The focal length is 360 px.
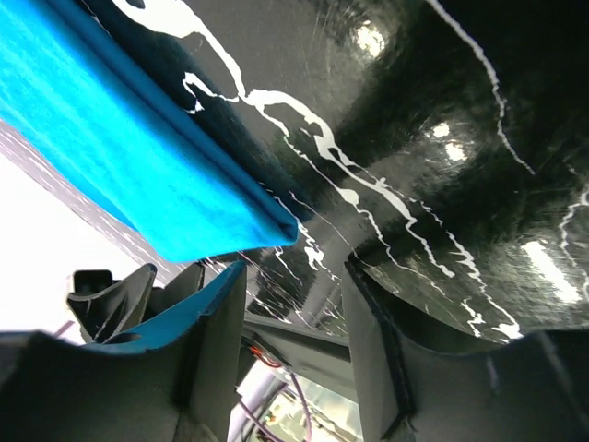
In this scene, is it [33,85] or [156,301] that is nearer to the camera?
[33,85]

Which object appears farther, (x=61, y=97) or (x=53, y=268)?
(x=53, y=268)

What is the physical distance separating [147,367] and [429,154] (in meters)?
0.07

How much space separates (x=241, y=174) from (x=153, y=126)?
35mm

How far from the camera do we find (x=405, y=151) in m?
0.08

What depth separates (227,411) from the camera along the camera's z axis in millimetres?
109

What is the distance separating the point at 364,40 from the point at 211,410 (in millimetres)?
91

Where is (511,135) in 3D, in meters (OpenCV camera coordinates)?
(0.040, -0.016, 0.065)

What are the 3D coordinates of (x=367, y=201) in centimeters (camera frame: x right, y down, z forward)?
(2.2, -0.6, 10.8)

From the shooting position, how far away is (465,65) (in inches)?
2.40

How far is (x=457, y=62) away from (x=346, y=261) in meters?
0.10

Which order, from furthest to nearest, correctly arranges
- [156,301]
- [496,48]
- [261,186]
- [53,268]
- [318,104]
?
[53,268]
[156,301]
[261,186]
[318,104]
[496,48]

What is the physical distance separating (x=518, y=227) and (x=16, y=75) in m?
0.20

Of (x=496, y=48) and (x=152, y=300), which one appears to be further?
(x=152, y=300)

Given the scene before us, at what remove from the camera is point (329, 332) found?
25.5cm

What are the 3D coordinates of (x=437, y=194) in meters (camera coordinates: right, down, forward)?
(0.035, -0.007, 0.088)

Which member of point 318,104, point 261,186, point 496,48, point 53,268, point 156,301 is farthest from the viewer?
point 53,268

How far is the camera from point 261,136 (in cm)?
11.5

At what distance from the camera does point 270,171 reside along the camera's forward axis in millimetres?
128

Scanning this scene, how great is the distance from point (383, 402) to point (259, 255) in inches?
5.45

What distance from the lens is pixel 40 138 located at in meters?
0.23

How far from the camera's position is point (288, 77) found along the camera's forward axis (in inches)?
3.45

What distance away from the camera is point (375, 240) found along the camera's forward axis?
0.399ft
